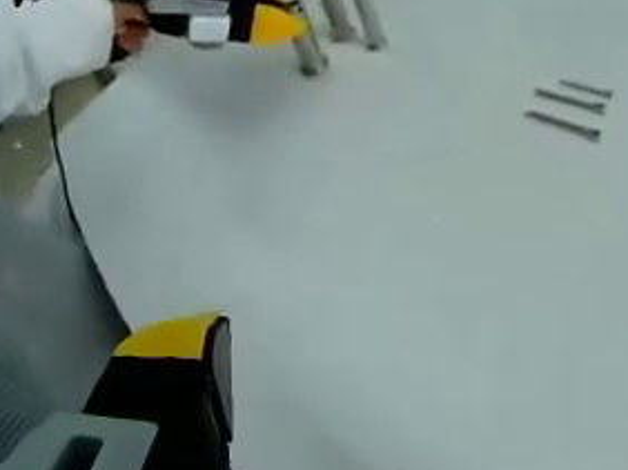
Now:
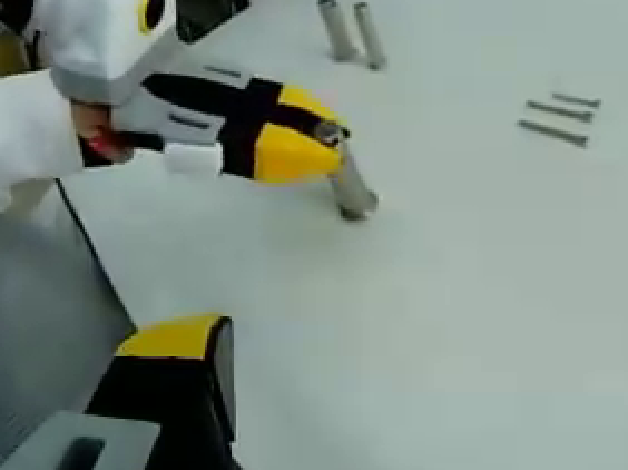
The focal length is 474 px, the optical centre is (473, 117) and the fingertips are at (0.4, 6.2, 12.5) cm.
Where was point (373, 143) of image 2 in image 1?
[371, 130]
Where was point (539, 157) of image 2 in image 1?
[547, 148]
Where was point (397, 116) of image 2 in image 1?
[397, 102]
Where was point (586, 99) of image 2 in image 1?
[597, 88]
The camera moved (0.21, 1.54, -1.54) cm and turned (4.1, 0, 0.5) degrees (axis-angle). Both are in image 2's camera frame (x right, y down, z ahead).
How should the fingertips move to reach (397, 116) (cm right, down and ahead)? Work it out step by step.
In image 1: (397, 102)
Lens distortion: small
Without the rotation = (397, 102) rotated by (-4.1, 0, -0.5) degrees = (397, 137)
Parallax in y = 137 − 116 = 21 px
Pixels from centre = 137 − 117 = 20 px
Depth = (focal length × move down − pixels from centre × move ahead) ÷ parallax = (474 × 1.54 − 20 × (-1.54)) ÷ 21 = (729.96 − (-30.8)) ÷ 21 = 760.76 ÷ 21 = 36.2 cm
Right of the camera = (x − centre x) × depth ÷ focal length = (397 − 473) × 36.2 ÷ 474 = -5.8 cm
Down from the camera = (y − centre y) × depth ÷ focal length = (116 − 117) × 36.2 ÷ 474 = -0.1 cm
From the fingertips = (right, down, depth) − fingertips = (-5.8, -0.1, 36.2) − (0.4, 6.2, 12.5) = (-6.2, -6.3, 23.7) cm
If I closed now, would that point be between the fingertips? no
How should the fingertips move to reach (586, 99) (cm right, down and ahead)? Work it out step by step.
In image 1: (597, 88)
Lens distortion: small
Without the rotation = (597, 88) rotated by (-4.1, 0, -0.5) degrees = (597, 121)
Parallax in y = 121 − 99 = 22 px
Pixels from centre = 121 − 117 = 4 px
Depth = (focal length × move down − pixels from centre × move ahead) ÷ parallax = (474 × 1.54 − 4 × (-1.54)) ÷ 22 = (729.96 − (-6.16)) ÷ 22 = 736.12 ÷ 22 = 33.5 cm
Right of the camera ≈ 8.2 cm
Down from the camera ≈ -1.3 cm
From the fingertips = (right, down, depth) − fingertips = (8.2, -1.3, 33.5) − (0.4, 6.2, 12.5) = (7.8, -7.5, 21.0) cm
If I closed now, would that point be between the fingertips? no
